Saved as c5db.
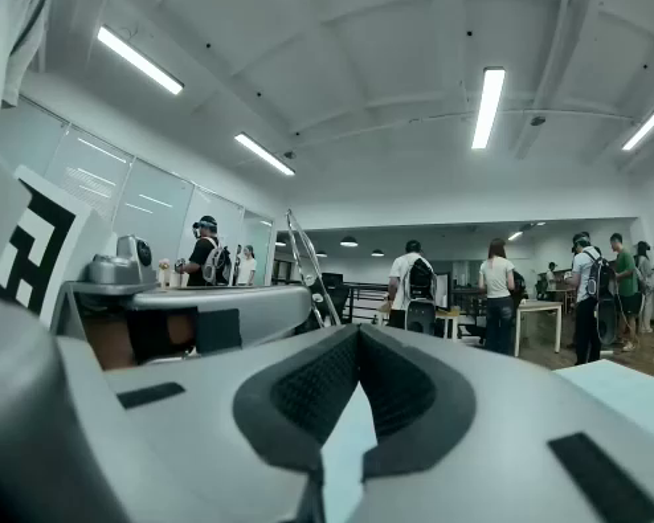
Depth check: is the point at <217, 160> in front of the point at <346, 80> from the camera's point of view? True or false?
false
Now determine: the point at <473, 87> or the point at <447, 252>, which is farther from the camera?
point at <447, 252>
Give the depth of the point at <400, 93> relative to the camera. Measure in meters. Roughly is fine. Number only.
2.2
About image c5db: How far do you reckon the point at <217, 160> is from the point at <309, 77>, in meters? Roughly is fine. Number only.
2.7
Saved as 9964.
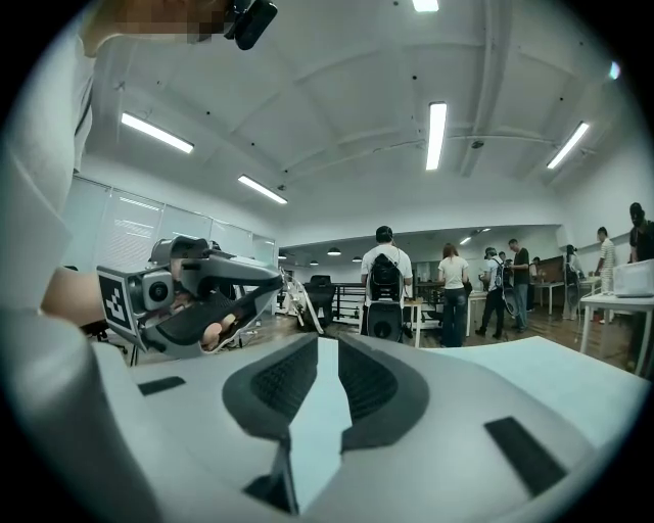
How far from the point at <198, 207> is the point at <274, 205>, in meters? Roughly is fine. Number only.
2.4
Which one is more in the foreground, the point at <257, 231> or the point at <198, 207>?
point at <198, 207>
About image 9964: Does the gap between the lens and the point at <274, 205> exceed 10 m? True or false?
false
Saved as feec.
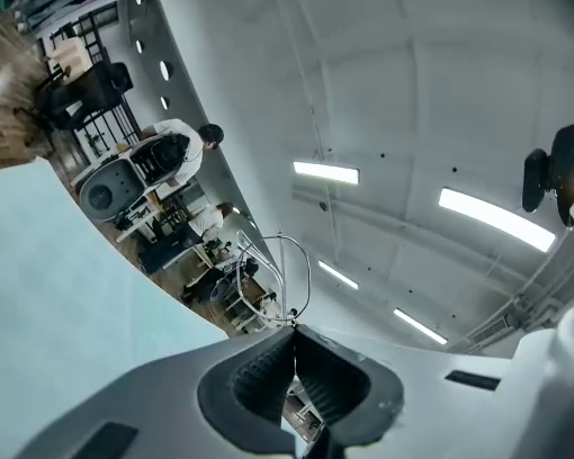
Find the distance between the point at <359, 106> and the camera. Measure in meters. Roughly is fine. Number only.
2.2
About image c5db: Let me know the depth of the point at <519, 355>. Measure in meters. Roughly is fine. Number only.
2.0
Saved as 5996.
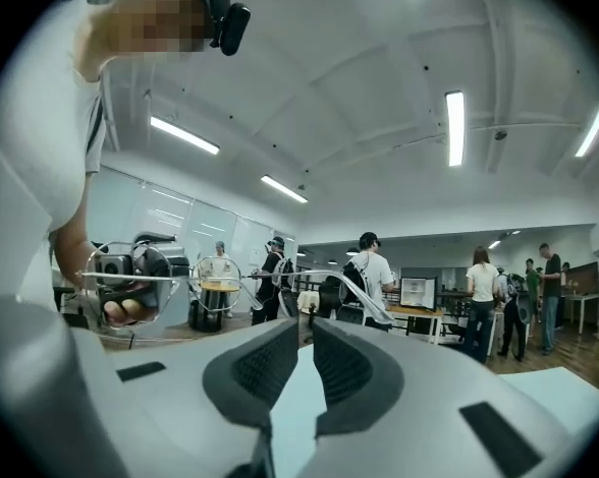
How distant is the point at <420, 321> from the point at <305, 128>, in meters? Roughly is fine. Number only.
4.6
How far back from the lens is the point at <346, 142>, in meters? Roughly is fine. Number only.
2.8
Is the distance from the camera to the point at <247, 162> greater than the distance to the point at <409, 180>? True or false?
true
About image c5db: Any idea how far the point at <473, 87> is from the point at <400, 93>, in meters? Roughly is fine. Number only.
1.1
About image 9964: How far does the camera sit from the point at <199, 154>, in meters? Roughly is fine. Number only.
2.5
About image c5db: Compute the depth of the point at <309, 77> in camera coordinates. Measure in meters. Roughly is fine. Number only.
2.2
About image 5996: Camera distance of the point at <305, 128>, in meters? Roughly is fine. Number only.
2.7
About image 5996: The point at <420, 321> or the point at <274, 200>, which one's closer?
point at <420, 321>
